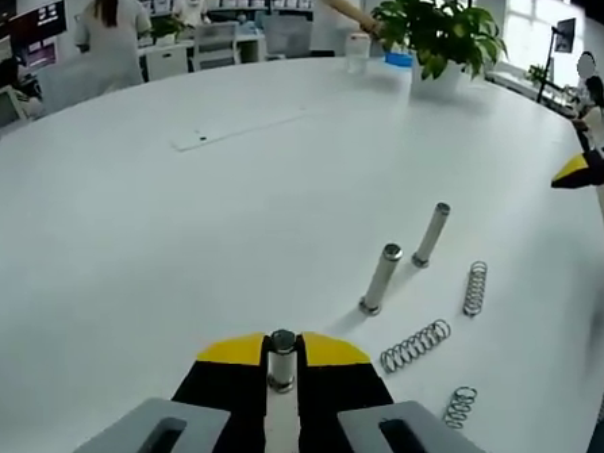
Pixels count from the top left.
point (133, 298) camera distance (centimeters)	18.7
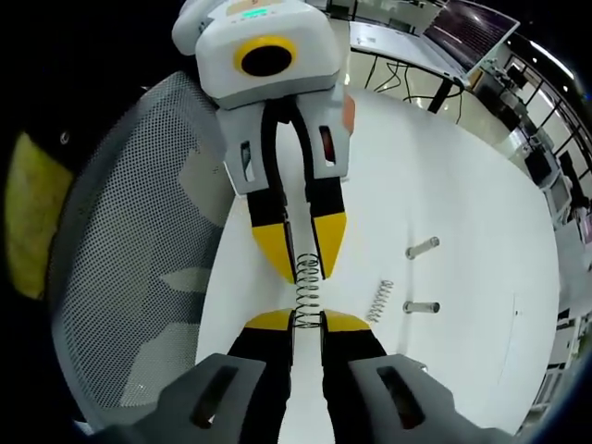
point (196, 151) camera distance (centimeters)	20.4
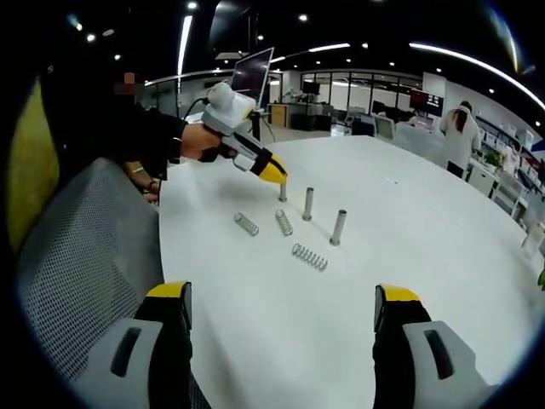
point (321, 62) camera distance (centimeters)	459.1
